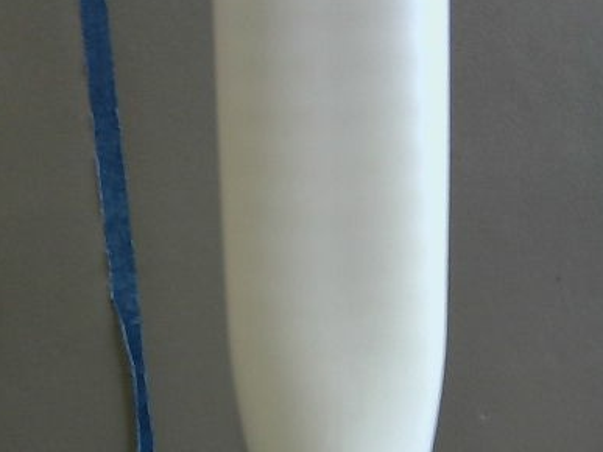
> Estimate the distance from the camera to the surface at (226,42). Give it in cm. Round it.
12 cm from the camera.
> If you measured straight from the surface at (535,180) to the surface at (19,142) with a ruler, what would you get (cm)? Round it.
About 18 cm apart.
> please estimate depth for the surface at (117,78)
Give it in cm. Round it.
25 cm, roughly.
> What's the camera's distance to the surface at (19,142) (cm)? Round it.
26 cm from the camera.
> distance from the surface at (27,225) to the surface at (80,10) (cm)? Round it.
approx 8 cm
> What depth does the camera see the surface at (126,323) at (cm)? Round it.
It's roughly 26 cm from the lens.
